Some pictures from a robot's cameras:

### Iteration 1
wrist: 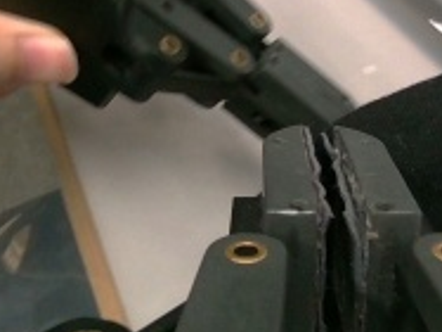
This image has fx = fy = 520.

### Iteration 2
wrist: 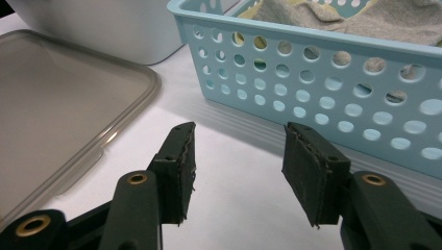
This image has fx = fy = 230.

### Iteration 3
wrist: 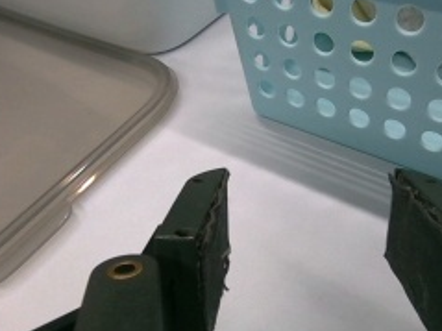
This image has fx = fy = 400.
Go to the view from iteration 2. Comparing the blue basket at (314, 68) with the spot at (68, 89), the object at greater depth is the spot at (68, 89).
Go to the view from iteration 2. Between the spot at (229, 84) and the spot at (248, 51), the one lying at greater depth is the spot at (229, 84).
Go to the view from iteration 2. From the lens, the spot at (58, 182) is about 0.164 metres away.
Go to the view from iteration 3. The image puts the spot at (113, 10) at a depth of 0.239 metres.
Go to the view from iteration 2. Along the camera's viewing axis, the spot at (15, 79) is 0.265 metres out.
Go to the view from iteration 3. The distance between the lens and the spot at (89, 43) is 0.272 metres.
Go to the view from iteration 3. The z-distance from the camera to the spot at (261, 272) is 0.146 metres.
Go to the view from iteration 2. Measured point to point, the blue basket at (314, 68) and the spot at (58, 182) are 0.189 metres apart.
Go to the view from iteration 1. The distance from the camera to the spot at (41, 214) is 0.195 metres.
